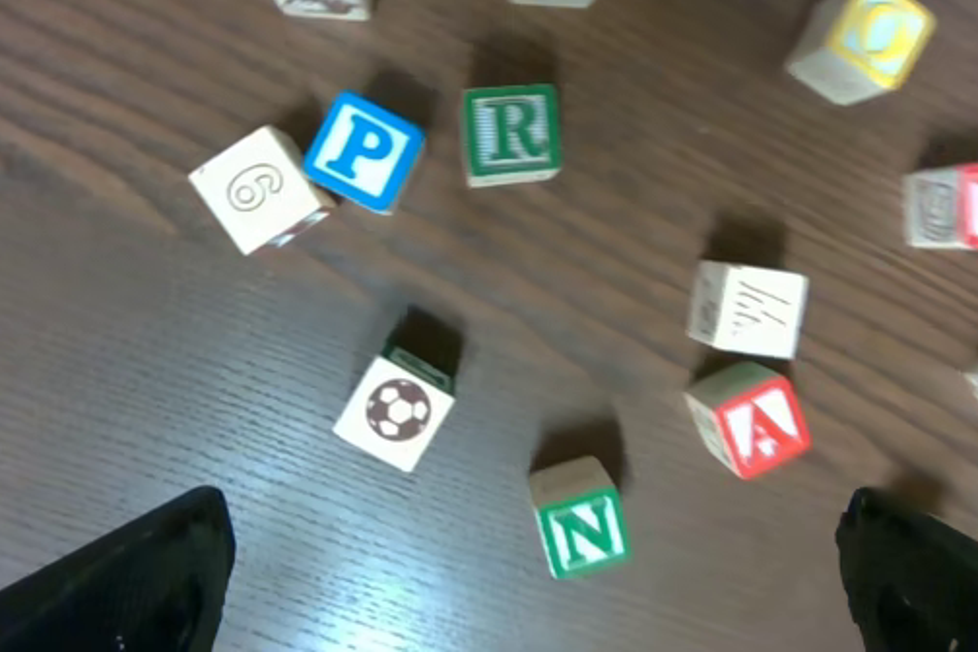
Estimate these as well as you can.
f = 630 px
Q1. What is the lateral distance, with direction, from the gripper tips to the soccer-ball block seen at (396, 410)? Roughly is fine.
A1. Just about 4 cm left.

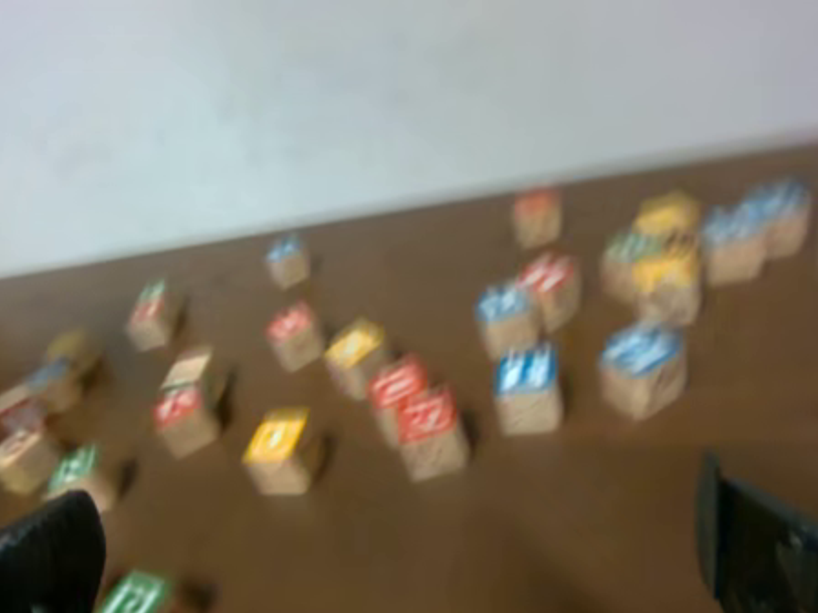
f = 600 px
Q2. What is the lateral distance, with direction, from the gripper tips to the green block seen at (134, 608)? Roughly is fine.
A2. Just about 12 cm left.

